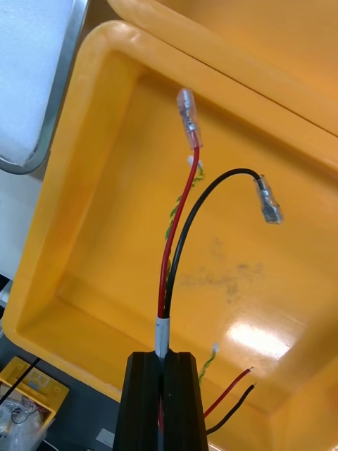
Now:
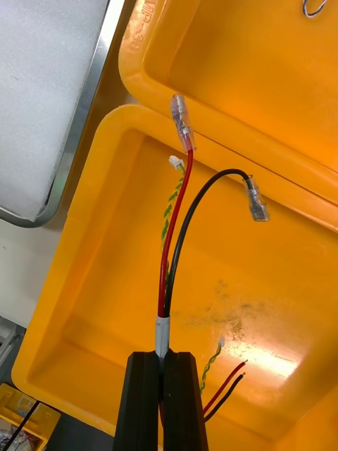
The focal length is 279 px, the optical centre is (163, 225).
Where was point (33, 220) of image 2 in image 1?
[22, 165]
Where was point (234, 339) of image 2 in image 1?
[229, 302]
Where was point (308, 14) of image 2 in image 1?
out of view
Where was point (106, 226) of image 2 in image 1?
[98, 177]
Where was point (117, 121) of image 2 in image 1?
[99, 41]
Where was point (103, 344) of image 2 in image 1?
[96, 303]
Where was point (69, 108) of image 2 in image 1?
[58, 43]
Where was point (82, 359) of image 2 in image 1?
[75, 317]
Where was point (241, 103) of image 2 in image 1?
[242, 36]
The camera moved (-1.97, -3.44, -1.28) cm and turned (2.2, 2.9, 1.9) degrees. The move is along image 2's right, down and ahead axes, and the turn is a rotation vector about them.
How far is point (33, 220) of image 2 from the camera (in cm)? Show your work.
Match in image 1: (22, 165)
Lens distortion: small
Corrected for the turn = (22, 165) rotated by (-2.2, -2.9, -1.9) degrees = (3, 180)
Disparity in y = 180 - 220 = -40 px
Pixels from centre = 180 - 225 = -45 px
Depth = (focal length · move down - pixels from centre · move ahead) / disparity = (279 · (-3.44) - (-45) · (-1.28)) / (-40) = (-959.76 - 57.6) / (-40) = -1017.36 / (-40) = 25.4 cm
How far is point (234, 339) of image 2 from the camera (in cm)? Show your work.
Match in image 1: (229, 302)
Lens distortion: small
Corrected for the turn = (229, 302) rotated by (-2.2, -2.9, -1.9) degrees = (218, 311)
Disparity in y = 311 - 339 = -28 px
Pixels from centre = 311 - 225 = 86 px
Depth = (focal length · move down - pixels from centre · move ahead) / disparity = (279 · (-3.44) - 86 · (-1.28)) / (-28) = (-959.76 - (-110.08)) / (-28) = -849.68 / (-28) = 30.3 cm
